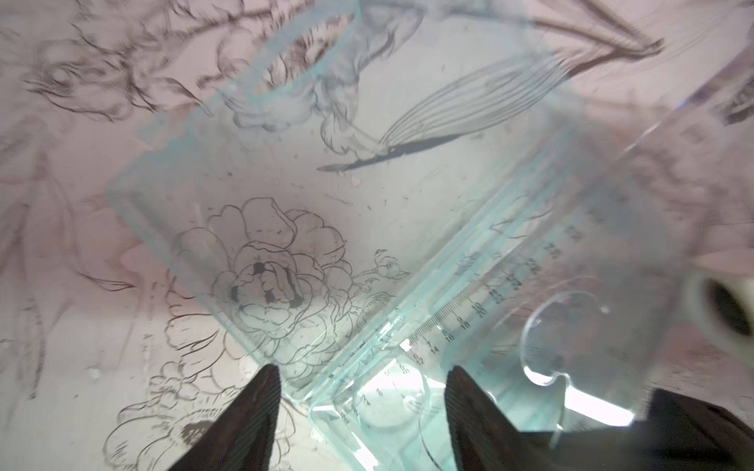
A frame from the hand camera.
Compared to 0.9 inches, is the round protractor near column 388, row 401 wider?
yep
